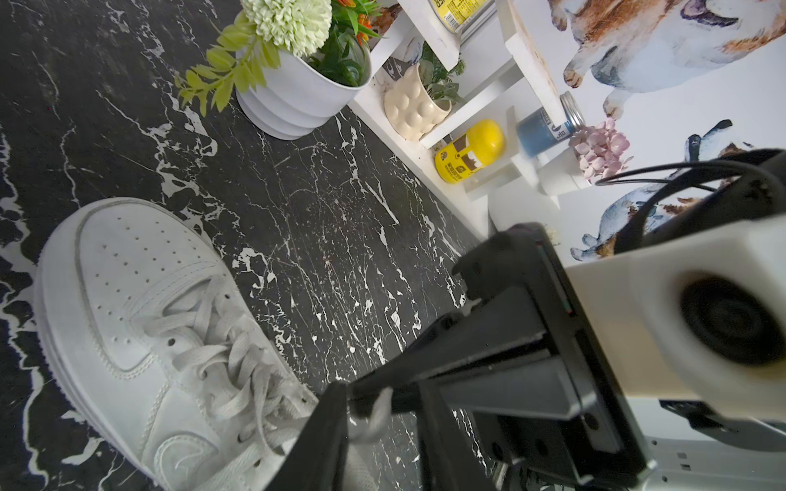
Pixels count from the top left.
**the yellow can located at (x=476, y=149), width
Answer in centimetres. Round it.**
7

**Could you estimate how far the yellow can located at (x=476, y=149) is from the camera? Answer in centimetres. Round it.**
48

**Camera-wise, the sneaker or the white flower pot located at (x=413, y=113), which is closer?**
sneaker

